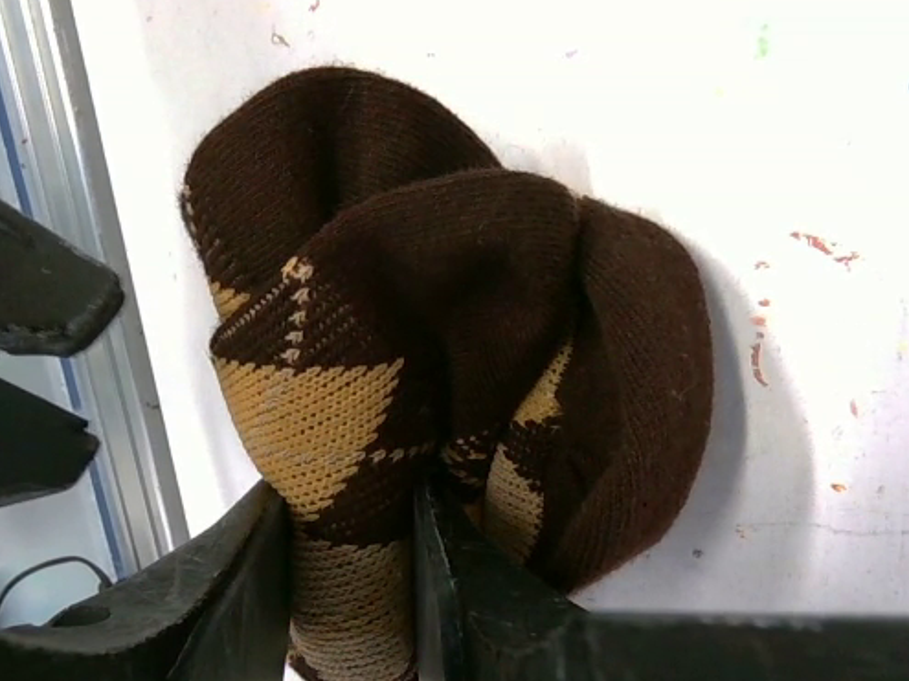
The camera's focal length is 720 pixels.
Prompt: How much space is there between your fingertips and the brown argyle sock seen at <478, 325>?
(A) 4.9 centimetres
(B) 2.2 centimetres
(C) 1.0 centimetres
(D) 10.7 centimetres
Response: (A)

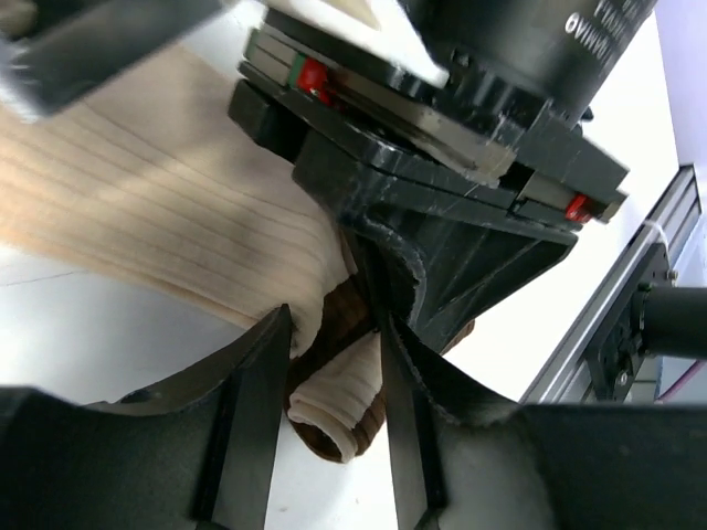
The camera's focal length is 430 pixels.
Prompt: How much space is there between your fingertips and the brown cuff seen at <345, 322>?
(A) 4.7 centimetres
(B) 14.7 centimetres
(C) 2.7 centimetres
(D) 8.3 centimetres
Response: (C)

